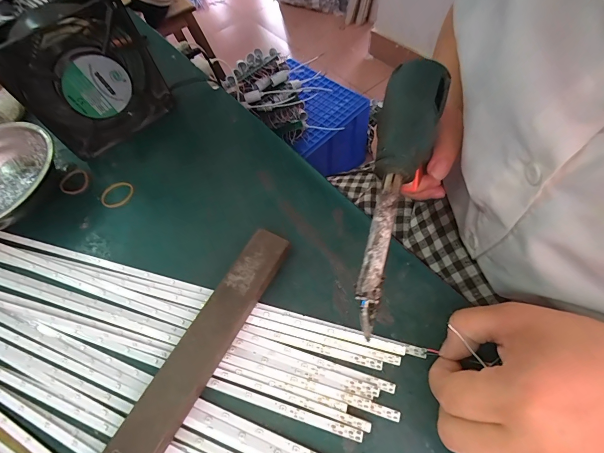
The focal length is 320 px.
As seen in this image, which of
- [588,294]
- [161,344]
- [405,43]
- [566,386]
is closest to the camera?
[566,386]

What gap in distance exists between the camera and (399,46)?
4.786ft

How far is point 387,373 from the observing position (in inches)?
8.54

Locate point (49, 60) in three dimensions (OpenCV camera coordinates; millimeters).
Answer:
(-229, -151, 286)

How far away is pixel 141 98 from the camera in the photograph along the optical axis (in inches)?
13.67

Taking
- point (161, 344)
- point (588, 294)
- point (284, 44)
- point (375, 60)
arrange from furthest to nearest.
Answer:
point (284, 44)
point (375, 60)
point (161, 344)
point (588, 294)

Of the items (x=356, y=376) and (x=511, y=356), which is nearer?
(x=511, y=356)

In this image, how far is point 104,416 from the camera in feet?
0.712

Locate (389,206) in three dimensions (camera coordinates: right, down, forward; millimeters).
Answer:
(55, -12, 199)

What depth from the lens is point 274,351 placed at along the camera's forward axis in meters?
0.229

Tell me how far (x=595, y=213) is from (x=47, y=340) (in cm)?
36.9

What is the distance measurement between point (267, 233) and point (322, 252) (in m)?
0.049

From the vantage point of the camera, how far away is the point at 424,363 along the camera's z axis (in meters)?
0.218

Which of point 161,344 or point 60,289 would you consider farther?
point 60,289

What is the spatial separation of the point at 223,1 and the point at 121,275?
2.452m

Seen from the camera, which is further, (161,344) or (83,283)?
(83,283)

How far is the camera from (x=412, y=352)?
0.726 ft

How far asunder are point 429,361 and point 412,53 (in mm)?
1584

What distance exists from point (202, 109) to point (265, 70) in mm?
571

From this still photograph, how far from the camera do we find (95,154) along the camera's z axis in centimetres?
34.2

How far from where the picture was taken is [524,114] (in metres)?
0.183

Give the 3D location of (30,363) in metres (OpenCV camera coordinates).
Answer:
(-0.205, 0.103, 0.238)

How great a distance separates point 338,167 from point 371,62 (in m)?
0.722
